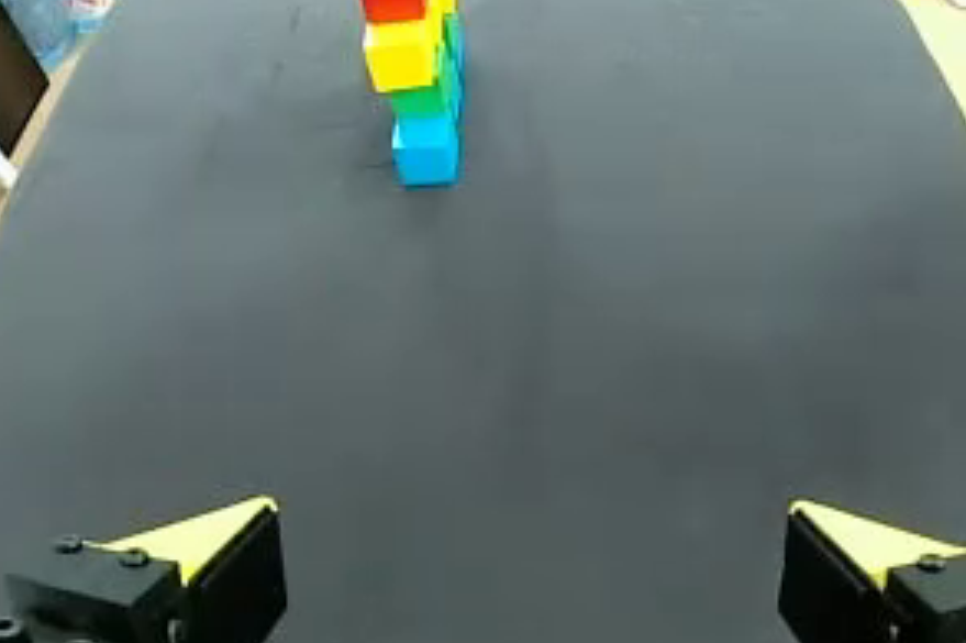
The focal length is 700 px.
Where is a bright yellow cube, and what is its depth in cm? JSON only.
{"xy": [400, 47], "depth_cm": 32.5}
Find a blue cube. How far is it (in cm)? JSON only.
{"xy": [426, 143], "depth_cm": 36.5}
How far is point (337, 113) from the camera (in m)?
0.424
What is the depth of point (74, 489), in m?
0.292
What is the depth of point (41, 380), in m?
0.328
